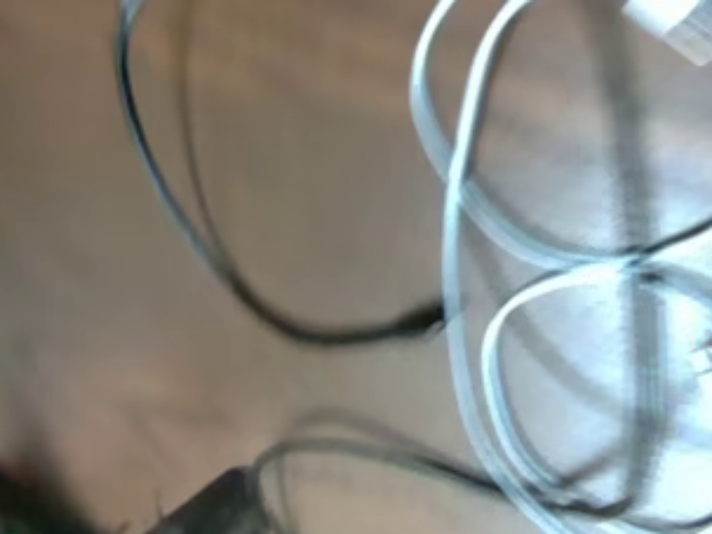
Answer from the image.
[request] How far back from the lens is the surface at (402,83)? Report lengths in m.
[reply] 0.250 metres
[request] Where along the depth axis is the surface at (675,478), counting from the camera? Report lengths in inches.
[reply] 9.6 inches
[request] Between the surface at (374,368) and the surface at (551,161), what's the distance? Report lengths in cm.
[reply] 13.2 centimetres
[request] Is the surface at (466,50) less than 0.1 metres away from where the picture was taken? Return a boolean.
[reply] False
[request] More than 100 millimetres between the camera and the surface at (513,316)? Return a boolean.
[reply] True
